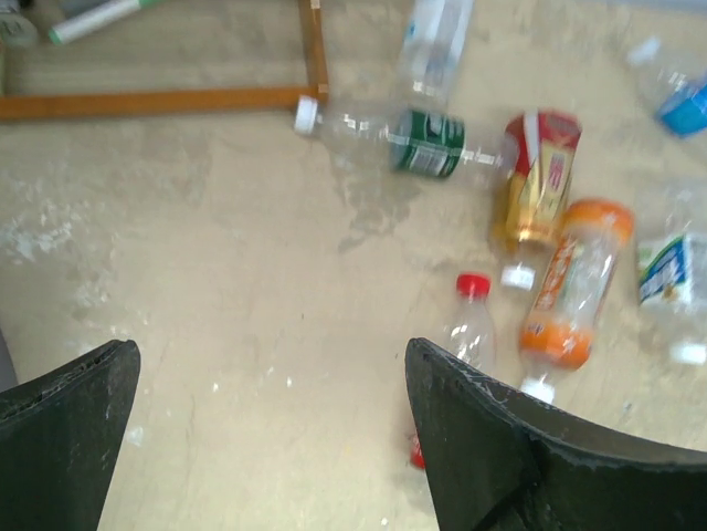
After mirroring the image left-to-right, is the orange bottle at pixel [555, 342] on the right or left side?
Answer:
left
Which half of a mirrored copy of this photo contains the orange bottle at pixel [555, 342], left or right?
Answer:
left
